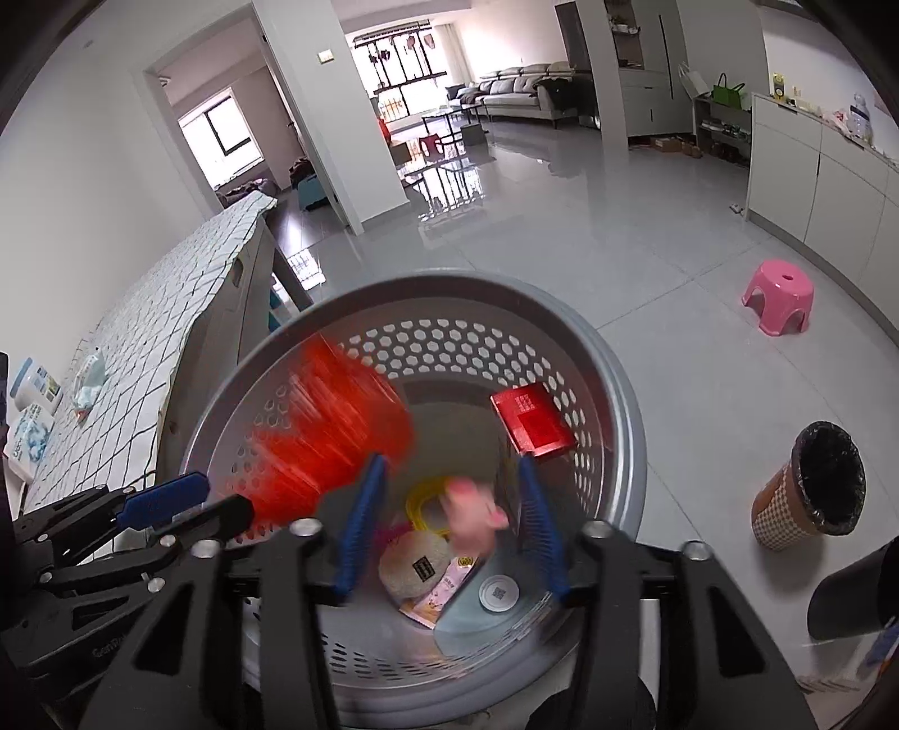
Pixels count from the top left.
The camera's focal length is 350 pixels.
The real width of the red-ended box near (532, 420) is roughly 34 mm.
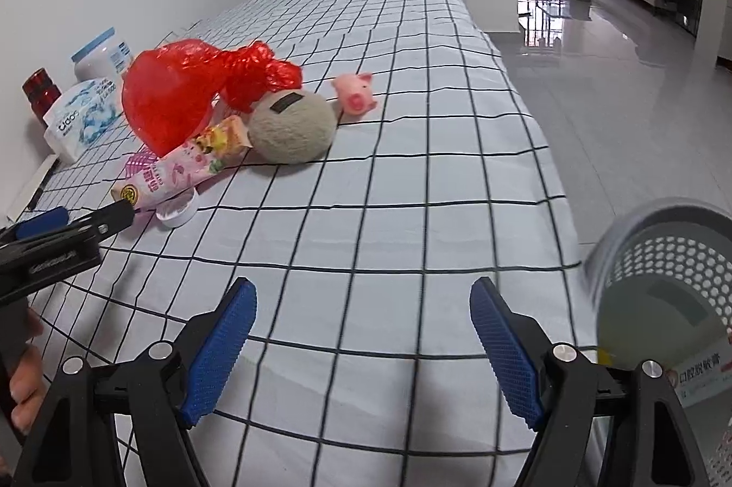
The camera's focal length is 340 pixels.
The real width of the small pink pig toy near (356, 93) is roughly 31 mm.
